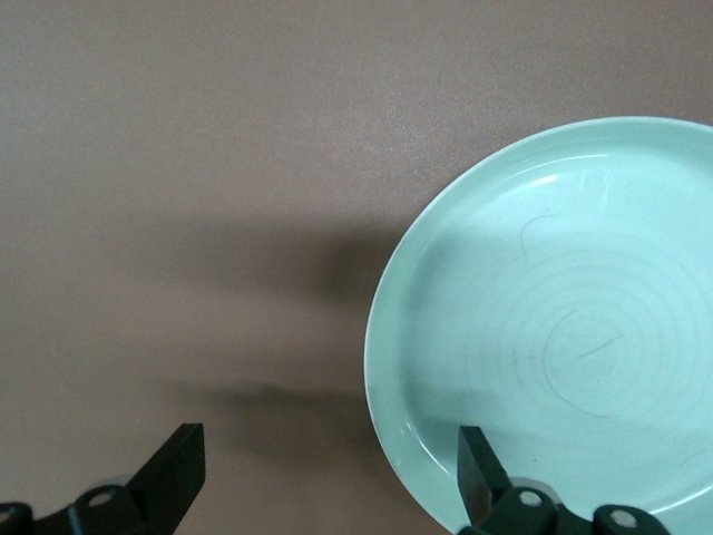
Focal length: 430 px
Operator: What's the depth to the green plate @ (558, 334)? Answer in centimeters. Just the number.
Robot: 17.7
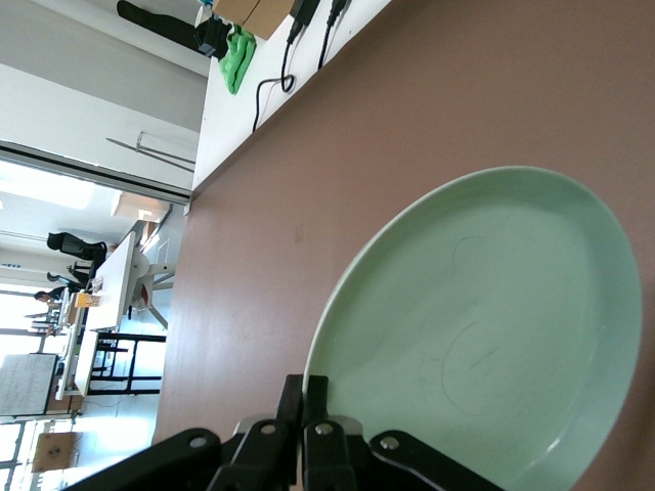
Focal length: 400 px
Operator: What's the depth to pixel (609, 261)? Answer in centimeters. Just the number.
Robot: 17.2
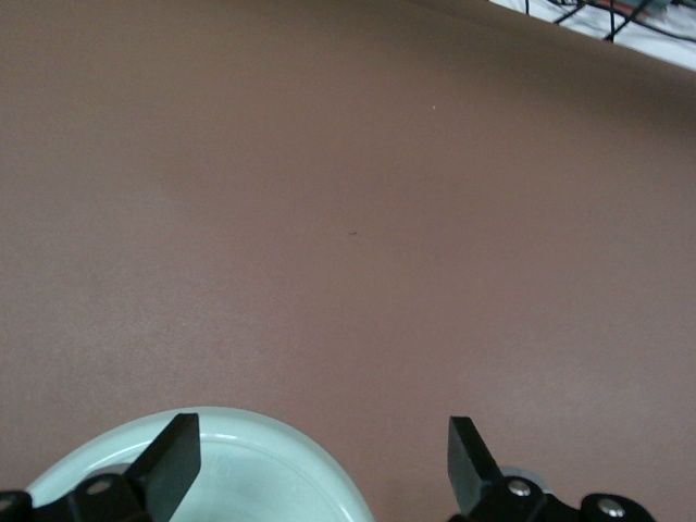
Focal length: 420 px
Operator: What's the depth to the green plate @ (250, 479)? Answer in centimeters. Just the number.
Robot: 18.8
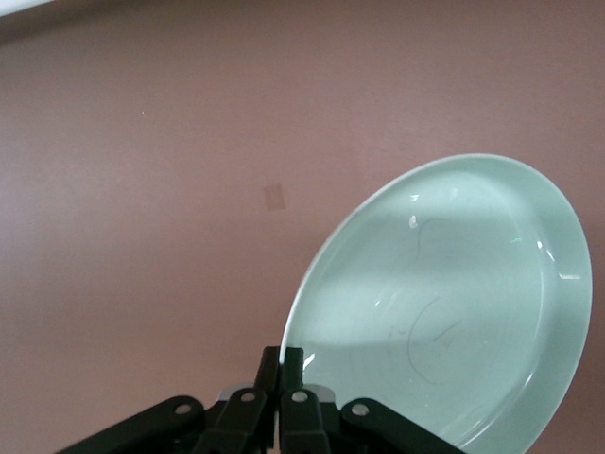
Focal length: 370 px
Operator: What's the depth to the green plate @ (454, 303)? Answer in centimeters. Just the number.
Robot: 17.8
